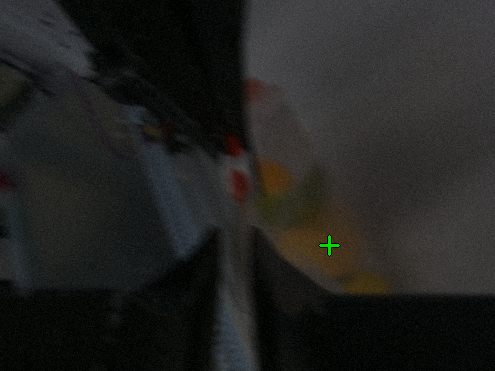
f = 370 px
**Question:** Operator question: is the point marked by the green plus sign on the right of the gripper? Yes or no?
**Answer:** Yes.

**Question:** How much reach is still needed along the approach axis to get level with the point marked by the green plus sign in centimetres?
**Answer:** 10.4

